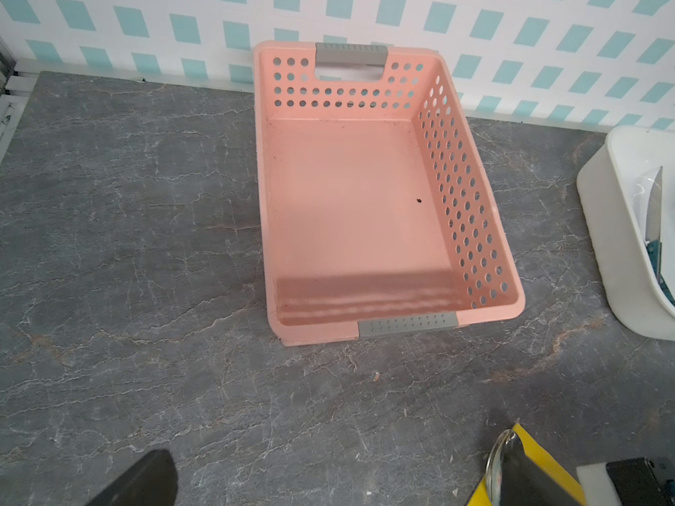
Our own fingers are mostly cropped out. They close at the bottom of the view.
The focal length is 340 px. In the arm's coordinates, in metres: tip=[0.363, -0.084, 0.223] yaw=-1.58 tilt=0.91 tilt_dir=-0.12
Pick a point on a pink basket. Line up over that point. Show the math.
Pink basket: at (387, 253)
Where the gripper would land: (296, 456)
Gap right in the picture: about 0.090 m
Gap up in the picture: about 0.186 m
Picture right, in the arm's axes = (cos(yaw), sin(yaw)) = (cos(-1.58), sin(-1.58)) = (-0.009, -1.000)
Picture up, in the arm's axes = (-sin(yaw), cos(yaw)) = (1.000, -0.009)
Move = gap right * picture right + gap up * picture up = 0.090 * (-0.009, -1.000) + 0.186 * (1.000, -0.009) = (0.185, -0.092) m
Target = tip + move = (0.363, -0.084) + (0.185, -0.092) = (0.548, -0.176) m
Distance to move = sqrt(0.185^2 + (-0.092)^2) = 0.207 m
Lined up before the move (within 0.02 m)? 0.207 >= 0.02, so no
